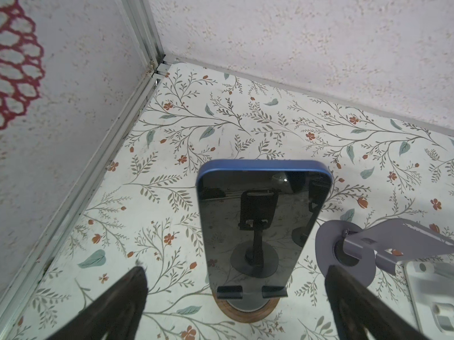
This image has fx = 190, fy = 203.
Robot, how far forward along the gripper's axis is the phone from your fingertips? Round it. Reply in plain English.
Looks like 1 in.
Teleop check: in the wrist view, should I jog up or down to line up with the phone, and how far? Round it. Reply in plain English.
Approximately 1 in up.
